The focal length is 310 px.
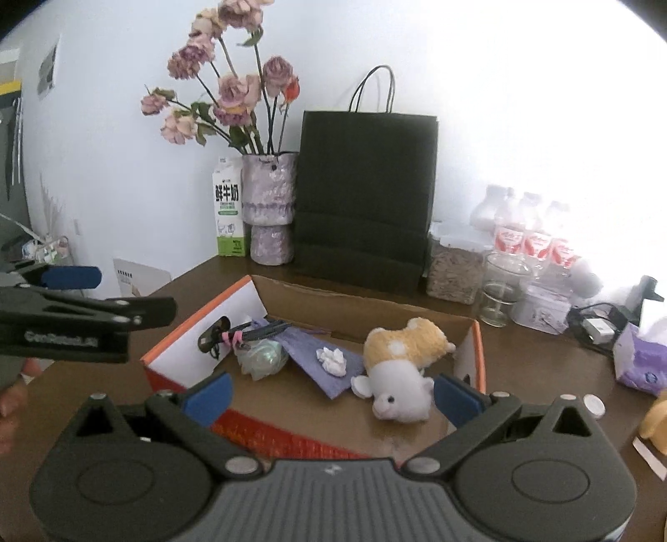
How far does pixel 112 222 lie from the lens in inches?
40.18

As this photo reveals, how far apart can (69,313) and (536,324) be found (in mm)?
613

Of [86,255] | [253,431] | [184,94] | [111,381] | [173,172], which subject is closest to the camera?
[253,431]

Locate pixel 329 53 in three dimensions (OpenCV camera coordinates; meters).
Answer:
(-0.009, -0.528, 0.505)

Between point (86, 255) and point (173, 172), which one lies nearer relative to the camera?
point (173, 172)

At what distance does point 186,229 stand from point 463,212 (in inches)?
31.06

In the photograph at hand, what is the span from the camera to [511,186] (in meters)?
0.509

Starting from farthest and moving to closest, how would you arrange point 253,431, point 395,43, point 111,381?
point 395,43 > point 111,381 > point 253,431

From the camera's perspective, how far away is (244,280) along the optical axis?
17.47 inches

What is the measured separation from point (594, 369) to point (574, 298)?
179 millimetres

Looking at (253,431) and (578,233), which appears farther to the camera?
(578,233)

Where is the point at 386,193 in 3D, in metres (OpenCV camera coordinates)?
(0.090, -0.186, 0.509)

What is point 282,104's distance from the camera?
0.399 m

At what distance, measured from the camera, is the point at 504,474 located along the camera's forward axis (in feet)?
0.158

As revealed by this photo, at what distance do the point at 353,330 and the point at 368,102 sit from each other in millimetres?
461

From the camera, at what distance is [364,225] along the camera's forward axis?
55.1cm

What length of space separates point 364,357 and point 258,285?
203 mm

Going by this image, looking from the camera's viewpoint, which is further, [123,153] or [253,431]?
[123,153]

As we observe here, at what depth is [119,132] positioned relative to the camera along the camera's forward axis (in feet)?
2.636

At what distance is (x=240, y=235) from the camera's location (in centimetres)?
69.1

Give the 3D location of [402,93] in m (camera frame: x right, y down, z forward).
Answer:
(0.136, -0.412, 0.505)

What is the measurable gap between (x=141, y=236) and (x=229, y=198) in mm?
580

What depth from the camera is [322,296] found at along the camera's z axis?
1.416 feet
